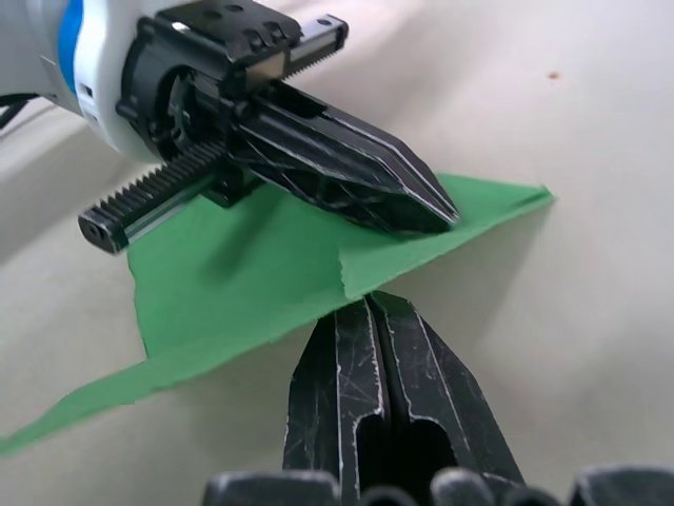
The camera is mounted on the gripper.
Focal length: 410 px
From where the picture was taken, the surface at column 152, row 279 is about 16.5 centimeters away.
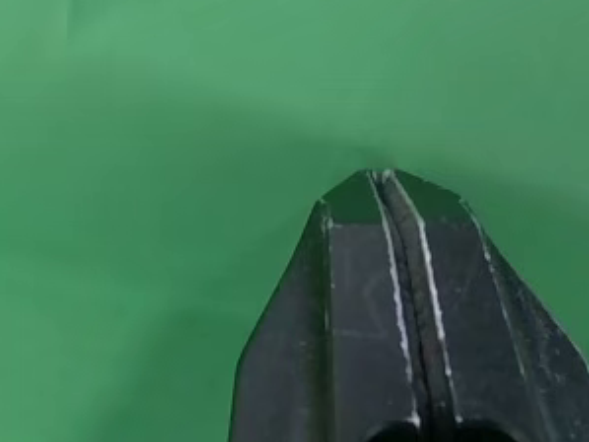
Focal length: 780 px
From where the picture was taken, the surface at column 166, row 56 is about 9.1 centimeters away.
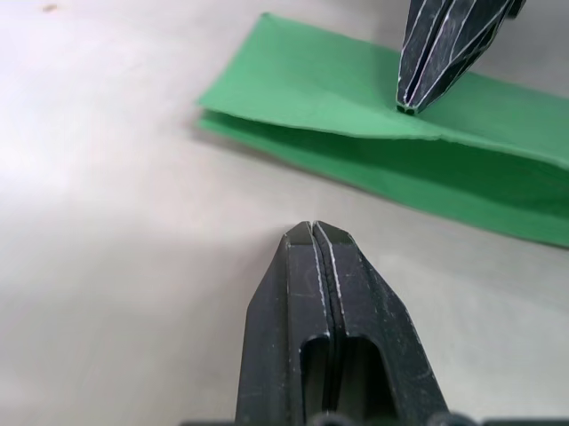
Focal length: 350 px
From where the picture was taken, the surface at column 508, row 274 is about 10.4 centimeters away.
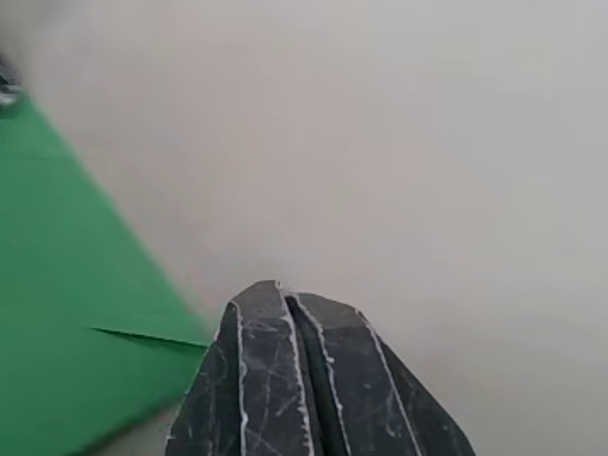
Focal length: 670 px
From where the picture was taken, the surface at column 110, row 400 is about 9.0 centimeters away.
